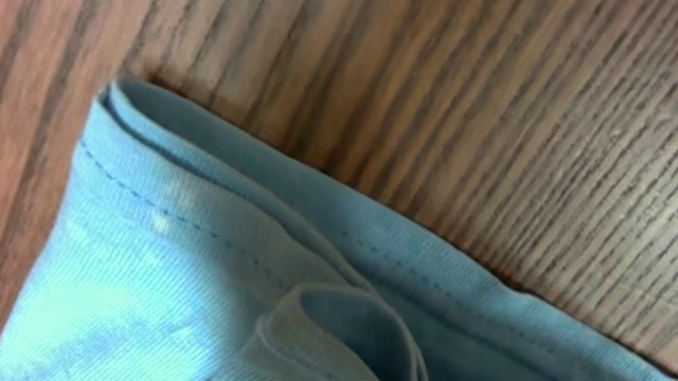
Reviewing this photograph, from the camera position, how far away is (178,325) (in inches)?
4.65

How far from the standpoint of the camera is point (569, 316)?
0.12m

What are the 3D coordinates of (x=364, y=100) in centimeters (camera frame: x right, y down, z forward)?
(0.5, -1.6, 10.6)

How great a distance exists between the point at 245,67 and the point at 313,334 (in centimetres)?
5.1

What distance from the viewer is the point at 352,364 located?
10.8 cm

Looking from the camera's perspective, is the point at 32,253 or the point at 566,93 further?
the point at 32,253

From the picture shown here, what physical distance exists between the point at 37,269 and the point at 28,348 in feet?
0.06

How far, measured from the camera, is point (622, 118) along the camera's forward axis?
0.10 m

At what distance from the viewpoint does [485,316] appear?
0.376 ft

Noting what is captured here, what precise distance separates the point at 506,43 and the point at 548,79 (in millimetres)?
10

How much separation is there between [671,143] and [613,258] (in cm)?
2.6

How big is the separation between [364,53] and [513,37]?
0.086ft

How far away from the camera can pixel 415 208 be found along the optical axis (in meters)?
0.11

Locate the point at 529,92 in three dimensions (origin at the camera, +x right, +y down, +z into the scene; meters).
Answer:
(0.035, -0.018, 0.101)

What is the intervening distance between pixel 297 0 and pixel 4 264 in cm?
8.5

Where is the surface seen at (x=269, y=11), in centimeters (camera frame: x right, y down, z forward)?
(-1.1, -3.1, 10.3)

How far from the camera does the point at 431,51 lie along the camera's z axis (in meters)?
0.10

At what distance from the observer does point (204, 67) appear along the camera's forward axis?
0.356 ft

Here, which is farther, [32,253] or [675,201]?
[32,253]

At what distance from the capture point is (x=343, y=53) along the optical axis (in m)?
0.10
